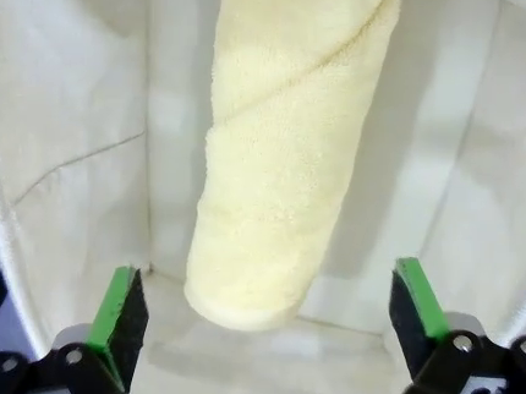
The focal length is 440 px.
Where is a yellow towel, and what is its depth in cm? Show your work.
Position in the image: (286, 118)
Edges: (212, 124), (359, 144)
Span in the image = sqrt((359 - 212)**2 + (144 - 124)**2) = 148 px
Actual span ~ 7.0 cm
Distance = focal length * actual span / span in the image = 440 * 7.0 / 148 = 20.8 cm
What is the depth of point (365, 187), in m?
0.268
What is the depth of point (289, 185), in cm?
20.7
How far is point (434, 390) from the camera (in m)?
0.080
